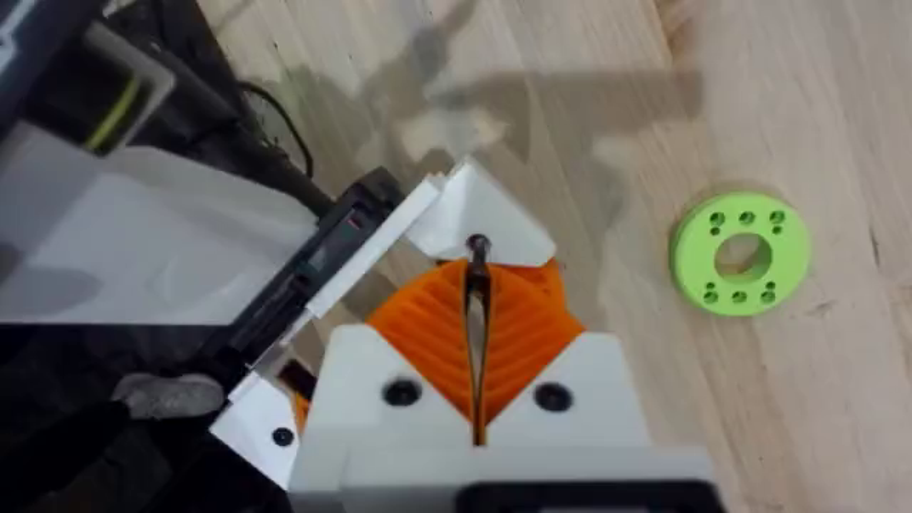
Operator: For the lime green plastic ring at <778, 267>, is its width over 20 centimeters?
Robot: No
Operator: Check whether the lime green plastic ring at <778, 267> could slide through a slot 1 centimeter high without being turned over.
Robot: No
